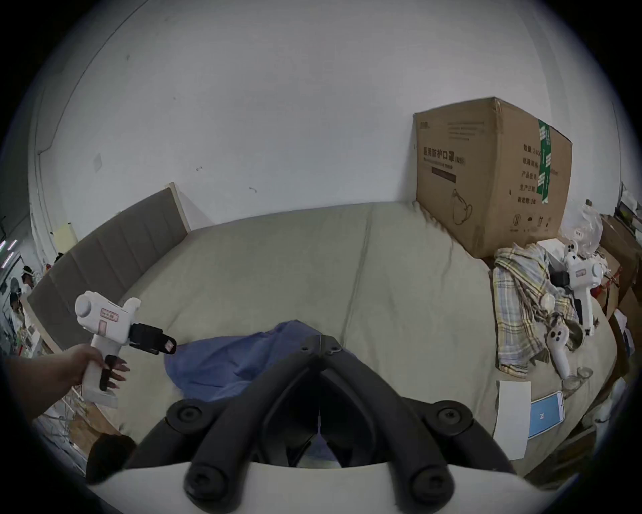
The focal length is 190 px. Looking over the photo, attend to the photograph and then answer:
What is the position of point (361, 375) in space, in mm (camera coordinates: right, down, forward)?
(17, 49, 68)

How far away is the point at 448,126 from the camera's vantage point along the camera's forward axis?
1.593 feet

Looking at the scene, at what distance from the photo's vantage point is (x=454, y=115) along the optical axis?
42.4cm

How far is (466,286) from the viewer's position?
0.389 meters

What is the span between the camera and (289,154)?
89.4cm

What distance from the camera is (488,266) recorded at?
1.408 ft

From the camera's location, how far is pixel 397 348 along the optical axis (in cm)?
30.5

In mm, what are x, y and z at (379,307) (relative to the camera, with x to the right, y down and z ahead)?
(129, 109, 397)

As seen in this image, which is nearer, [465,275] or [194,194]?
[465,275]

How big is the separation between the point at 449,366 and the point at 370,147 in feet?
3.162

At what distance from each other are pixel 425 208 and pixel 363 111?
1.914 feet

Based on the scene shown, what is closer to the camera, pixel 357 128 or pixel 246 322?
pixel 246 322

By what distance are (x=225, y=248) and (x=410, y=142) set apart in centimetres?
105.4

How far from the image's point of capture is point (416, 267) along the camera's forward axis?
484 mm

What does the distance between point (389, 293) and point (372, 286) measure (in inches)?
1.80

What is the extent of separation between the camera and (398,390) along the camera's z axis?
239 mm

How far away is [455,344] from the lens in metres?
0.278

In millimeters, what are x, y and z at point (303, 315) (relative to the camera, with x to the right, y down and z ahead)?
(-39, 129, 410)

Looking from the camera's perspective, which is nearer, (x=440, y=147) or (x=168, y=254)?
(x=440, y=147)

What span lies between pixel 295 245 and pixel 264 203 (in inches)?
20.19

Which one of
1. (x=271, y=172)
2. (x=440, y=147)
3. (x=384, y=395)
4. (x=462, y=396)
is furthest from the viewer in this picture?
(x=271, y=172)

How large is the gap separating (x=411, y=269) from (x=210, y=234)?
1.028 metres

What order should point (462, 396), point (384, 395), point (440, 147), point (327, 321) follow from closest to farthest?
1. point (384, 395)
2. point (462, 396)
3. point (327, 321)
4. point (440, 147)
